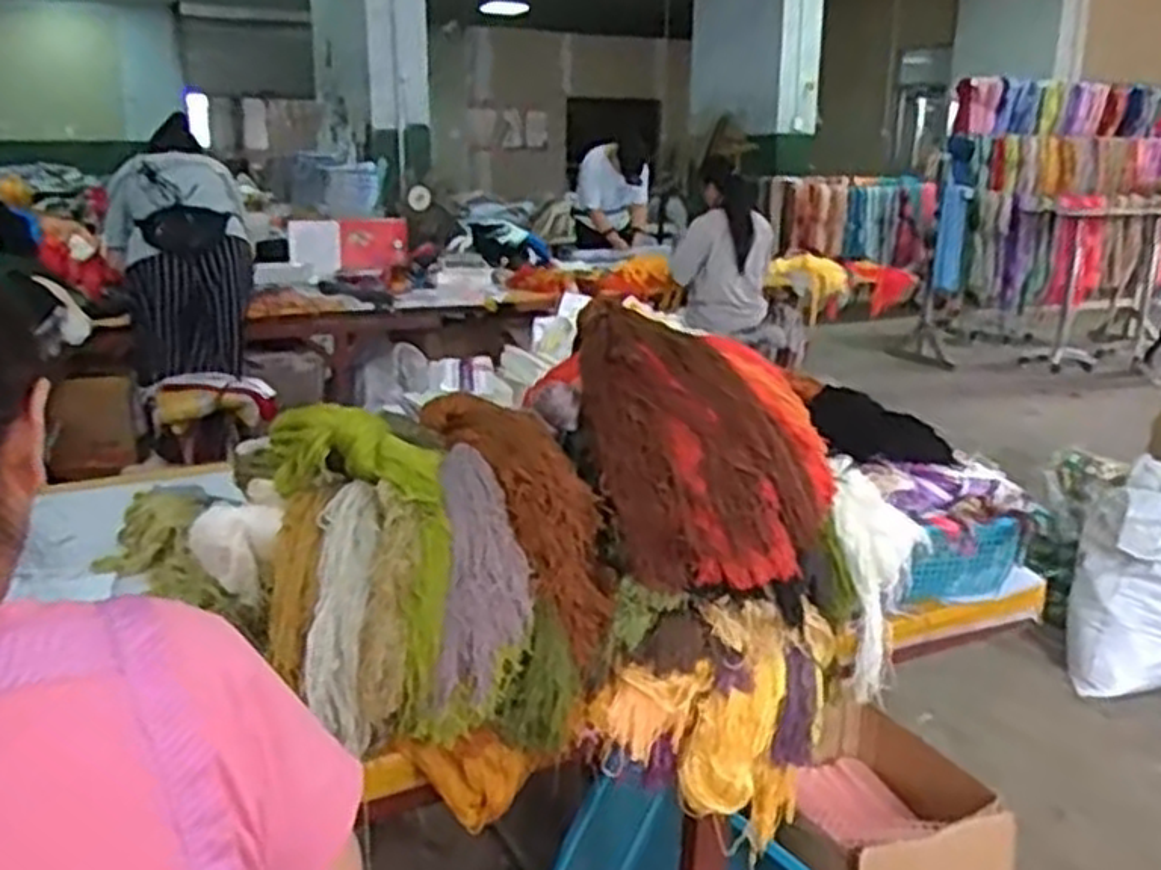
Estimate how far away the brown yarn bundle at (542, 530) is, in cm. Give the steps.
Opposite edges: (430, 401), (596, 658)
Actual size ≈ 31.0 cm
Apparent size = √((596 − 430)² + (658 − 401)²) = 306 px
Focal length ≈ 990 px
Depth = focal length × actual size ÷ apparent size = 990 × 31.0 ÷ 306 = 100.3 cm
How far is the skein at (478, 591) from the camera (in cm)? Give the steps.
Opposite edges: (480, 453), (475, 707)
Actual size ≈ 23.2 cm
Apparent size = √((480 − 475)² + (707 − 453)²) = 254 px
Depth = focal length × actual size ÷ apparent size = 990 × 23.2 ÷ 254 = 90.4 cm
